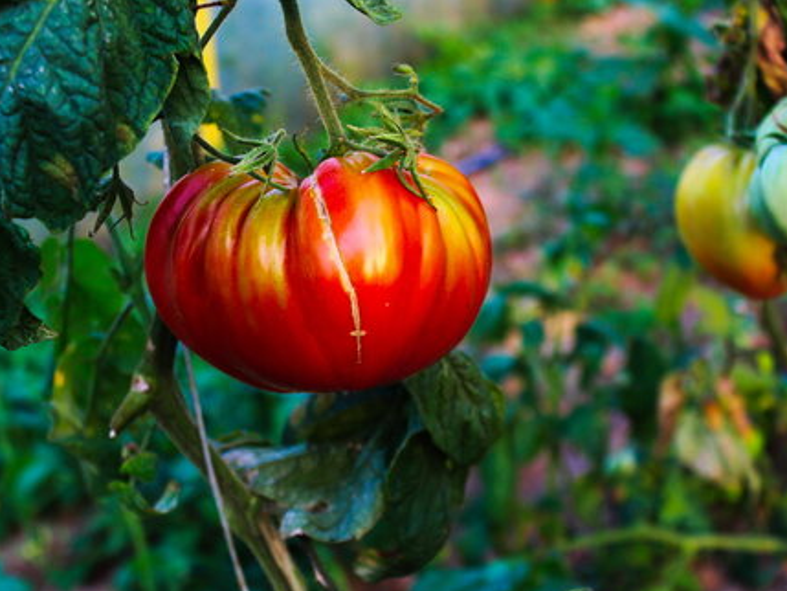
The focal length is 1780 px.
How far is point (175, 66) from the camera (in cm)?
51.0
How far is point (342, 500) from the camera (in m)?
0.651
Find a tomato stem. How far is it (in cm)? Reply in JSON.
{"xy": [307, 54], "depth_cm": 54.1}
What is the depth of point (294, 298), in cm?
53.6
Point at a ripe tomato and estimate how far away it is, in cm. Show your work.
Position in the image: (318, 272)
Opposite edges: (145, 272), (490, 265)
Size in pixels = sqrt((490 - 145)^2 + (272 - 265)^2) = 345 px
Actual size ≈ 10.5 cm
Depth = focal length * actual size / size in pixels = 1780 * 10.5 / 345 = 54.2 cm
